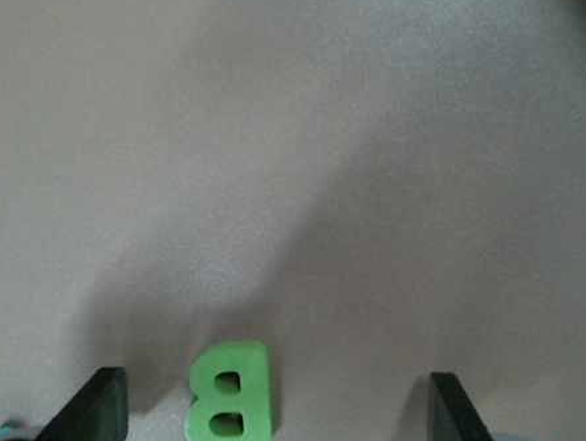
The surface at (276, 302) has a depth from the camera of 15.3 centimetres.
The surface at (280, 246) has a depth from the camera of 15.2 centimetres.
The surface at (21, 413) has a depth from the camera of 16.0 centimetres.
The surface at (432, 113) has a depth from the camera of 14.7 centimetres.
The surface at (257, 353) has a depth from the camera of 14.6 centimetres.
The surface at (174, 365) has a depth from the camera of 15.6 centimetres.
